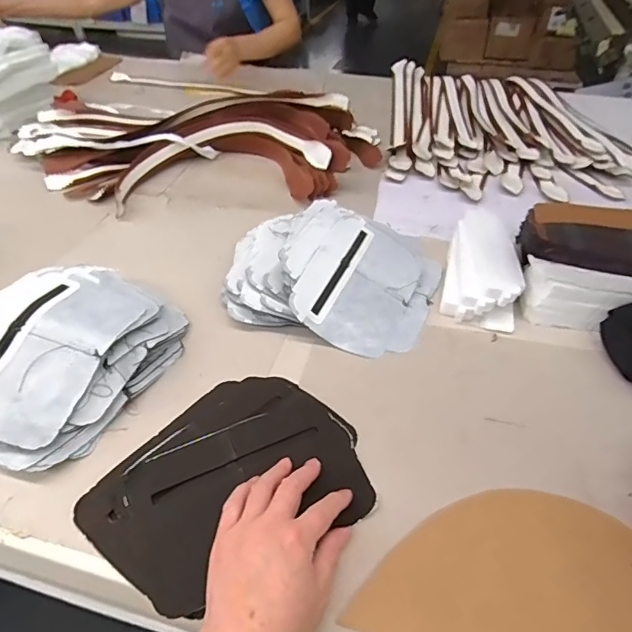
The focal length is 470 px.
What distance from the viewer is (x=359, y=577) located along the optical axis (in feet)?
1.197

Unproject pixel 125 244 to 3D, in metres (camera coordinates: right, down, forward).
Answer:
(-0.294, -0.111, 0.721)

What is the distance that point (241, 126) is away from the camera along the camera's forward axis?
864mm

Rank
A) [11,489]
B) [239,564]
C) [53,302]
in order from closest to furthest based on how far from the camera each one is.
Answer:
[239,564] < [11,489] < [53,302]

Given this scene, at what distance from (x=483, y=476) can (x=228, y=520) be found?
234 millimetres

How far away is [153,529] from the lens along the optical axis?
37.7 centimetres

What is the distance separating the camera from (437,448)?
45.2cm

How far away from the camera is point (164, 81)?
119.1cm

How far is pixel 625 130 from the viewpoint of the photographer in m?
1.125

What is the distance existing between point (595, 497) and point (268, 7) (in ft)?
4.463

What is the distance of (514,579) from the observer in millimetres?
373

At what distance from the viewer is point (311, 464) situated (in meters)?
0.420

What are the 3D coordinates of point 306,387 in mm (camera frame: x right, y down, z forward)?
(-11, 78, 505)

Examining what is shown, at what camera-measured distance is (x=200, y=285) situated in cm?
62.8

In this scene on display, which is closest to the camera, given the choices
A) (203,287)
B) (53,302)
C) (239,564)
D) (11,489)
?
(239,564)

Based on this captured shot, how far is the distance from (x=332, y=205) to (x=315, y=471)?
1.369 feet

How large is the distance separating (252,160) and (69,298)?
50.3 centimetres

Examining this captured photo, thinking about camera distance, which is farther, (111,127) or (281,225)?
(111,127)

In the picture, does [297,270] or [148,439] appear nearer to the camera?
[148,439]

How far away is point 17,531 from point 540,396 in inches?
20.10

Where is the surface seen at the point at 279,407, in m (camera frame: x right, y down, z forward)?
(-0.036, 0.092, 0.472)

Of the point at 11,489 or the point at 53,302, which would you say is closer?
the point at 11,489

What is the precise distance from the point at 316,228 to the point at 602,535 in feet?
1.440
